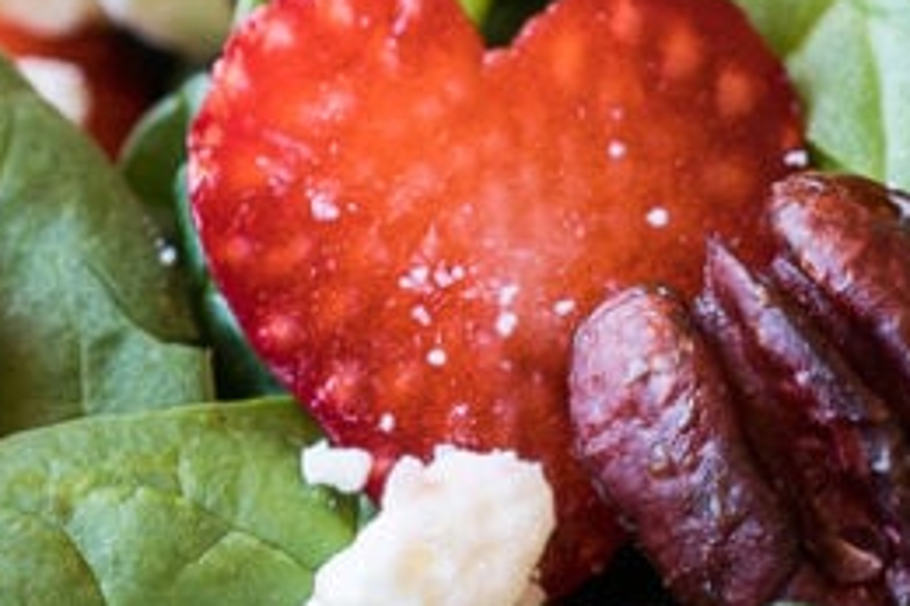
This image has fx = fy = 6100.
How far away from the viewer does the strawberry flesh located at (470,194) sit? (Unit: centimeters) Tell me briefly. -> 33.1 cm.
